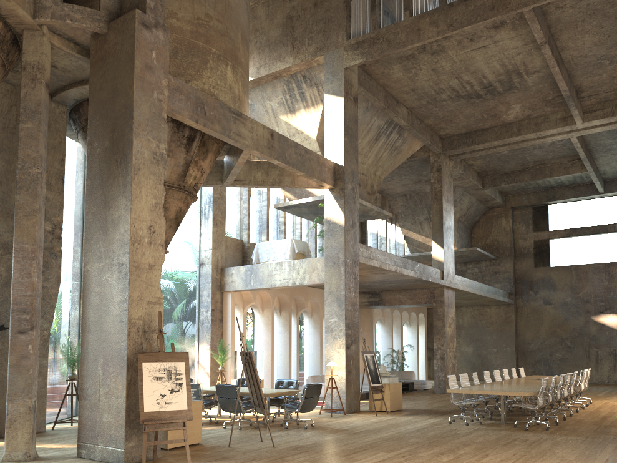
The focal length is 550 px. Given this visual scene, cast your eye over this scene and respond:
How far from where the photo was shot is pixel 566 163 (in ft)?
76.6

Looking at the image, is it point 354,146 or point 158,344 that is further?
point 354,146

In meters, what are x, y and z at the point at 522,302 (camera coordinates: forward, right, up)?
(27.06, 10.68, -3.55)

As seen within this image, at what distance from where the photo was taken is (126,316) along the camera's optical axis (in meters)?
7.51

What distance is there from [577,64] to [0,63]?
14.1 metres

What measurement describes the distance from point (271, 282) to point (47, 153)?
6743 mm

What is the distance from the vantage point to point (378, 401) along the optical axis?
529 inches

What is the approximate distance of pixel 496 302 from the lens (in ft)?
86.4

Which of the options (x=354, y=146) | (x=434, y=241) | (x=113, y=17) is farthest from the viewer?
(x=434, y=241)

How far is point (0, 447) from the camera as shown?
335 inches

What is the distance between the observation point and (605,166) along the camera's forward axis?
23.8 meters

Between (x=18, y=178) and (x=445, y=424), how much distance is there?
9.10 m

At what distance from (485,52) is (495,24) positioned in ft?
4.14

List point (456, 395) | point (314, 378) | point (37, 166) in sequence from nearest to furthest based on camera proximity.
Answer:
point (37, 166)
point (456, 395)
point (314, 378)

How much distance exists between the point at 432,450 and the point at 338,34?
1101 centimetres

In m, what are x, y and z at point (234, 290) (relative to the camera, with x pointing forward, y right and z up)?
(16.16, -2.20, -1.74)

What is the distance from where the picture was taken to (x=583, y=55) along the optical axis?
1526 centimetres

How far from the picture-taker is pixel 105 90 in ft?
28.2

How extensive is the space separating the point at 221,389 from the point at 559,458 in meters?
6.16

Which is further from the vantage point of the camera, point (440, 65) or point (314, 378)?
point (314, 378)

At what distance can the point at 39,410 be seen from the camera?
1007cm

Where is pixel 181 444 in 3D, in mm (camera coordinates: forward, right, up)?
(8394, -2026, -3380)
